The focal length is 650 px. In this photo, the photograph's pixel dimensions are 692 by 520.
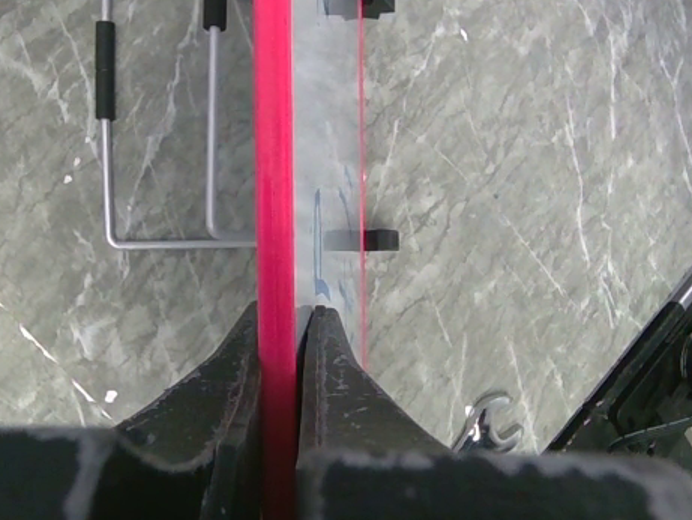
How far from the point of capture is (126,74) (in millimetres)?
354

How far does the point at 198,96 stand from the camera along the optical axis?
0.373 meters

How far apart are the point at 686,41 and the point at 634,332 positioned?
251 mm

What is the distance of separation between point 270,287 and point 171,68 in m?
0.296

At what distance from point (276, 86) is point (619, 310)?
48.5 centimetres

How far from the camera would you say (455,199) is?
453 mm

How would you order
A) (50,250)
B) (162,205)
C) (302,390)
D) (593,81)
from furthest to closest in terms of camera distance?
(593,81)
(162,205)
(50,250)
(302,390)

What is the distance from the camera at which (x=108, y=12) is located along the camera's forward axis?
1.144 feet

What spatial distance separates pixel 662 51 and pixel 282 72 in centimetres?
53.3

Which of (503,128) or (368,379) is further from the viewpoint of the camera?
(503,128)

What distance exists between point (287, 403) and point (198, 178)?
0.980ft

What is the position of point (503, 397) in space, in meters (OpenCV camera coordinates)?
(0.114, 0.099, 0.477)

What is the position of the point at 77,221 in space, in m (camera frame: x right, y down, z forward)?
(-0.146, -0.021, 0.346)

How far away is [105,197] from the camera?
1.150 ft

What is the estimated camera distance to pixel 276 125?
105 millimetres

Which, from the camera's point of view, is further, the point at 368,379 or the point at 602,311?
the point at 602,311

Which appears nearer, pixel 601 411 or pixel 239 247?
pixel 239 247

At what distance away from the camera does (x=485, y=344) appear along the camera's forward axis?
469mm

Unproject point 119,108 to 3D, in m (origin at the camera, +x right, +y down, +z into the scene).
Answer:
(-0.126, -0.084, 0.353)

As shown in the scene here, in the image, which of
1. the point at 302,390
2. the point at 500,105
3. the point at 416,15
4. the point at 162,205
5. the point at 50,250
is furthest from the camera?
the point at 500,105

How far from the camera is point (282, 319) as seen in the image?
0.105 m

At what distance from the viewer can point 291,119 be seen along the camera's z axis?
10.6cm

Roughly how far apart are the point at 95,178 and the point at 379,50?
19.9 cm
